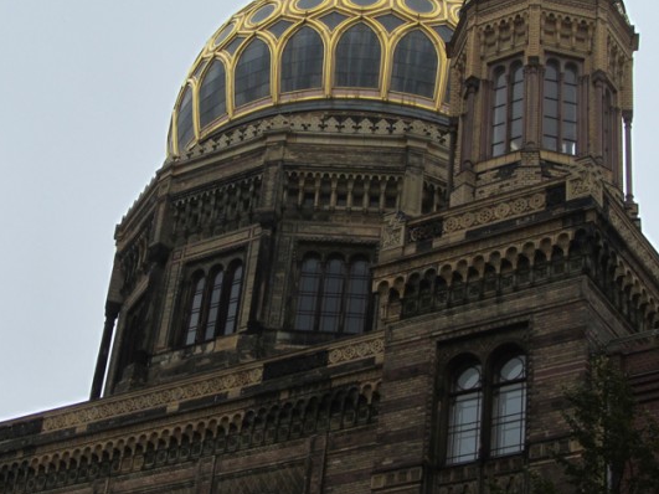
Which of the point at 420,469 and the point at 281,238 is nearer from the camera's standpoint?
the point at 420,469

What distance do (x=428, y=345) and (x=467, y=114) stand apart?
6410 mm

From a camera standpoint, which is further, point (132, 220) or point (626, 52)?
point (132, 220)

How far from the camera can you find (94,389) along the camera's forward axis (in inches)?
1665

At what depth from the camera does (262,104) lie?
4462 cm

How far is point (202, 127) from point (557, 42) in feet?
49.9

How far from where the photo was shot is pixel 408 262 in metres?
28.8

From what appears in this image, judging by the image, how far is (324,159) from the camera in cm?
4186

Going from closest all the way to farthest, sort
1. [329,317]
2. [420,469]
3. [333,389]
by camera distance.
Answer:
[420,469] → [333,389] → [329,317]

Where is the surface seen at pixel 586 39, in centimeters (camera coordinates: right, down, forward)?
(504, -409, 3291)

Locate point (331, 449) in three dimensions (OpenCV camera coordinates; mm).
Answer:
(43, 3752, 30736)

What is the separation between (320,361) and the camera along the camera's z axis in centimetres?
3216

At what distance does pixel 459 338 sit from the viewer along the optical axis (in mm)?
27613

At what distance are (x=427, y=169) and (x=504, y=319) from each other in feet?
48.8

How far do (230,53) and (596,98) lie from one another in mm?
16500

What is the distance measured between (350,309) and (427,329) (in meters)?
11.6

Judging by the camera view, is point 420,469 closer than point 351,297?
Yes

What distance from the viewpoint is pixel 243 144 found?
42950 mm

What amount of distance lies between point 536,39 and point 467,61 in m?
1.53

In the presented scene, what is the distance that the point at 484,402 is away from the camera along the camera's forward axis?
26765mm

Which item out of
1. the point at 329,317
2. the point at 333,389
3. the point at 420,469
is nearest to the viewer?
the point at 420,469

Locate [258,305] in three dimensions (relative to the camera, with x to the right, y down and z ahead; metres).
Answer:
(-1.69, 1.41, 39.52)

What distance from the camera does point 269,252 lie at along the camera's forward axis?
4055 centimetres
